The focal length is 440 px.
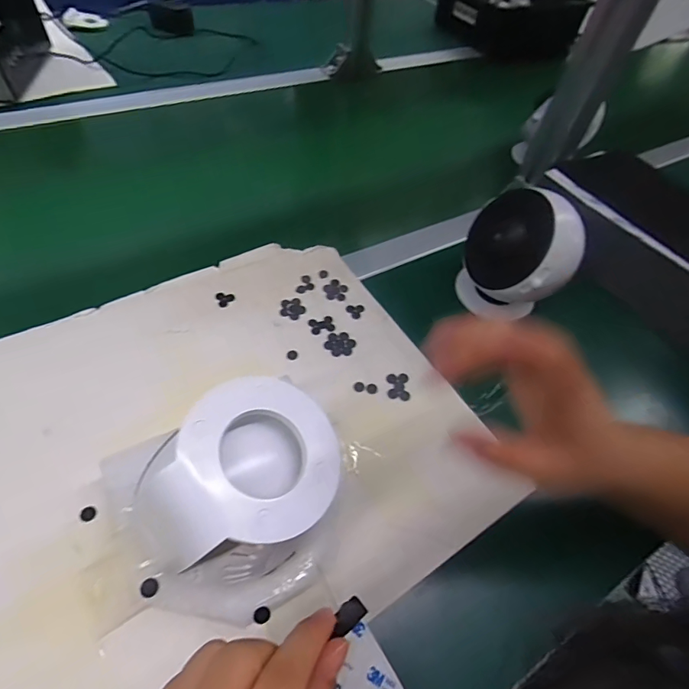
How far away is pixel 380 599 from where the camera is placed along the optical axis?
11.29 inches

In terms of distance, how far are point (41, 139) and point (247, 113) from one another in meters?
0.54

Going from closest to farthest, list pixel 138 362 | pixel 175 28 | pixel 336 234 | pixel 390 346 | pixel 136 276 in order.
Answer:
pixel 138 362, pixel 390 346, pixel 175 28, pixel 136 276, pixel 336 234

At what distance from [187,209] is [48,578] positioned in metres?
0.99

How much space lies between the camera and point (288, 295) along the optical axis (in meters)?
0.45

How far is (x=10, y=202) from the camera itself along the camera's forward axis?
0.96m

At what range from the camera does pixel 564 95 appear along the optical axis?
49.5cm

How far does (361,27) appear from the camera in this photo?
0.75m

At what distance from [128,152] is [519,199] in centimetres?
94.7

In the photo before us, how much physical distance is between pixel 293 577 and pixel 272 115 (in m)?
1.30

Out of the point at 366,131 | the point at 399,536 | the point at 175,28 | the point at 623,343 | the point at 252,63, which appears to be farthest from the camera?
the point at 366,131

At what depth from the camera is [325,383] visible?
1.298 ft

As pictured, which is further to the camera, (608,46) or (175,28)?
(175,28)

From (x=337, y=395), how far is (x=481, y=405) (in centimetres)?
13.0

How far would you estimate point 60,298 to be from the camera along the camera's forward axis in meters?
1.04

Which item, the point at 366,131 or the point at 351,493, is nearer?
the point at 351,493

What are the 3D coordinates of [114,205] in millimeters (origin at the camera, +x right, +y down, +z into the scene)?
(-549, -331, 1044)

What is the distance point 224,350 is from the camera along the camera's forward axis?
15.98 inches

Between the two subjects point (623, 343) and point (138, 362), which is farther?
point (623, 343)

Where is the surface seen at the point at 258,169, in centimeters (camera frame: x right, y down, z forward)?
(-26.7, -54.4, 136.0)

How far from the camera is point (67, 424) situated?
1.133 feet

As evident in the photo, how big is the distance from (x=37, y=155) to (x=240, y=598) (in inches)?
42.45

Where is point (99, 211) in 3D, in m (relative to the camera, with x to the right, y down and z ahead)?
(-0.580, -0.316, 1.037)
